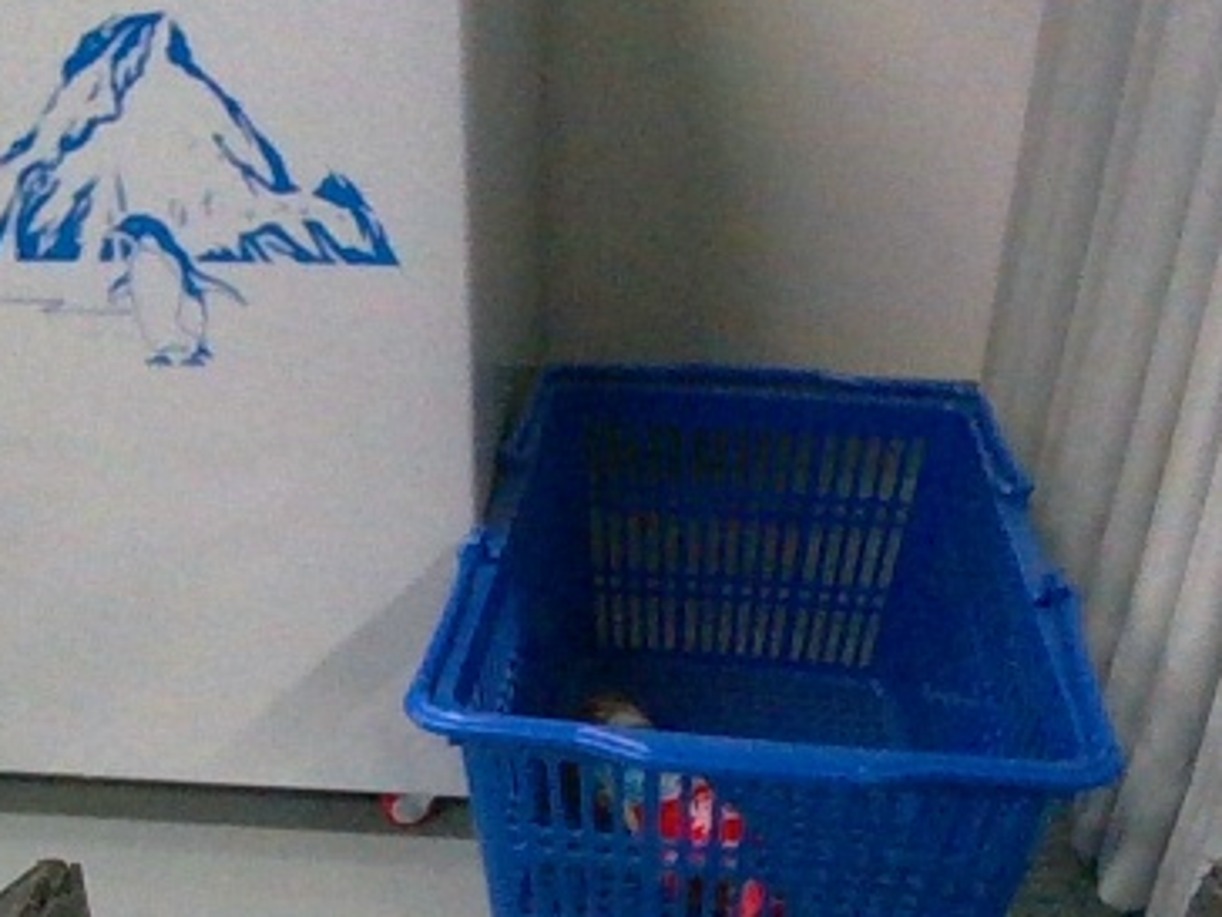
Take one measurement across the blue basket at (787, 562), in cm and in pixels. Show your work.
Real size ≈ 33.3 cm
Edges: (418, 681), (1111, 732)
Apparent size = √((1111 - 418)² + (732 - 681)²) = 695 px
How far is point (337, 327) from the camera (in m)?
0.701
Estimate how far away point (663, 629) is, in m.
1.065
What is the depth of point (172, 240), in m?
0.679
